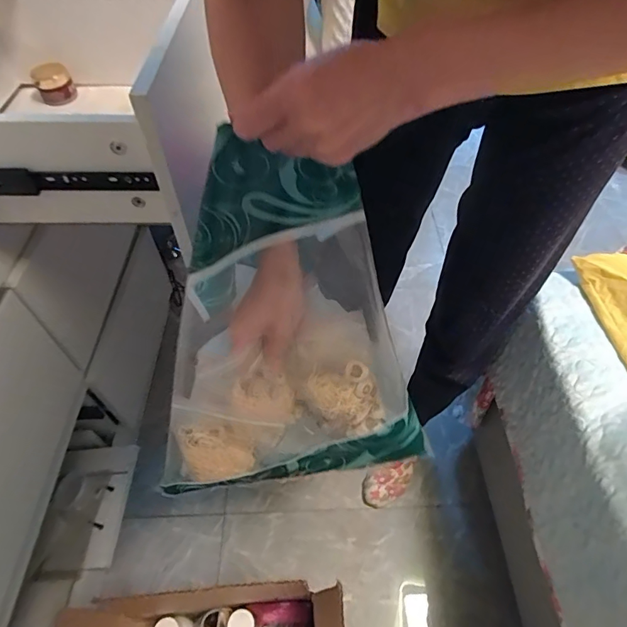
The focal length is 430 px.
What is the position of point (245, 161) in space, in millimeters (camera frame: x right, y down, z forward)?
(-50, -113, 323)

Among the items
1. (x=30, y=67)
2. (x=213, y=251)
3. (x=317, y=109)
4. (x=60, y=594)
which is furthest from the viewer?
(x=60, y=594)

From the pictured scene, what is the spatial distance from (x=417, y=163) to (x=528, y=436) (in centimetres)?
40.6

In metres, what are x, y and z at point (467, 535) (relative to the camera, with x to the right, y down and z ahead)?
(0.302, 0.433, 0.827)

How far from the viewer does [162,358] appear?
3.654 feet

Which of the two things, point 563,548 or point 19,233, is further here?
point 19,233

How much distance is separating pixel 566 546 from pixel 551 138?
467 mm

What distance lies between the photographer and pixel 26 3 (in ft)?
2.088

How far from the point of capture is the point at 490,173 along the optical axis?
1.614 ft

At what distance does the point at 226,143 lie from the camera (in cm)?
30.9

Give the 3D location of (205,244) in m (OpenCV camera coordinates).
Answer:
(-0.084, -0.054, 0.343)

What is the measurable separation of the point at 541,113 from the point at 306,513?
80.2 centimetres

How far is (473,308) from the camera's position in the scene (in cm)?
54.4

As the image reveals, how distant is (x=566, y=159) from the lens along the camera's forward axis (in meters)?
0.403

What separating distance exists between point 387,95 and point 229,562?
854 mm

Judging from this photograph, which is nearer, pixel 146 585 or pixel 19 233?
pixel 19 233

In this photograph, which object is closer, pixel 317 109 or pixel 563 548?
pixel 317 109

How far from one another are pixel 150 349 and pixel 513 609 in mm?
923

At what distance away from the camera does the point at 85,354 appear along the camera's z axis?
2.479ft

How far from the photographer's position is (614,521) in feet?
1.419

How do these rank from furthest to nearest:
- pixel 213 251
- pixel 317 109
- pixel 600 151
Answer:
1. pixel 600 151
2. pixel 213 251
3. pixel 317 109

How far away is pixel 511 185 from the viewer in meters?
0.467

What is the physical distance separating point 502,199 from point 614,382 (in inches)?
10.12
